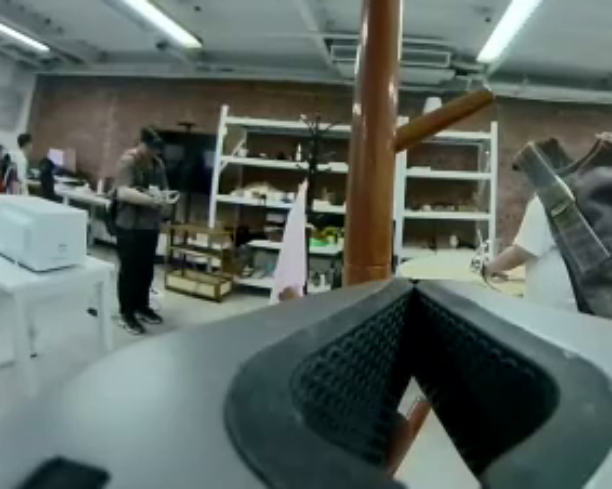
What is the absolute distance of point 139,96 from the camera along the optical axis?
4.230m

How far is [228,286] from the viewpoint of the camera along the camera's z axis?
352.8 cm

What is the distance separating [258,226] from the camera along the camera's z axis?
374.0 cm

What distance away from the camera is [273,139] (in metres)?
3.668

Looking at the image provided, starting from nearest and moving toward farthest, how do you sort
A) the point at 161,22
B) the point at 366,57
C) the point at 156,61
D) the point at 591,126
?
the point at 366,57, the point at 161,22, the point at 591,126, the point at 156,61

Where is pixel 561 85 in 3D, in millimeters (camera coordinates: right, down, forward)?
(2909, -1671, 2669)

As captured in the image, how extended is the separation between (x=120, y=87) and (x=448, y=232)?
4794mm

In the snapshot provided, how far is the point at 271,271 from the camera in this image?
12.339ft

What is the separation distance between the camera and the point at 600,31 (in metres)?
1.741

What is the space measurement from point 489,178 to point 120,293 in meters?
3.334

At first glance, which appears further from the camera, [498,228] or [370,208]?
[498,228]

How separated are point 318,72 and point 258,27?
0.896 meters

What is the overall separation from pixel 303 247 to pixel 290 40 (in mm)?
2369

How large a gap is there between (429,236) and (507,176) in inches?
44.20

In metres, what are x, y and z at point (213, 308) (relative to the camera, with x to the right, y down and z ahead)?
(-0.840, 0.590, 3.205)

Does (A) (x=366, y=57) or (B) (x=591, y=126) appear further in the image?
(B) (x=591, y=126)

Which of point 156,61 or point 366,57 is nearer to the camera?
point 366,57

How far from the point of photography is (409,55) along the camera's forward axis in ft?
8.925

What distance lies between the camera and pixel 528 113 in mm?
2926

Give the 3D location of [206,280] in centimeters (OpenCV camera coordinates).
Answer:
(-99.0, 37.4, 351.7)

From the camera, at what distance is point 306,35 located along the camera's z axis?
286.3 centimetres

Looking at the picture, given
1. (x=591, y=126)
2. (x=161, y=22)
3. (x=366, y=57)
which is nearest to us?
(x=366, y=57)

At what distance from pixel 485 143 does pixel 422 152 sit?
684 mm
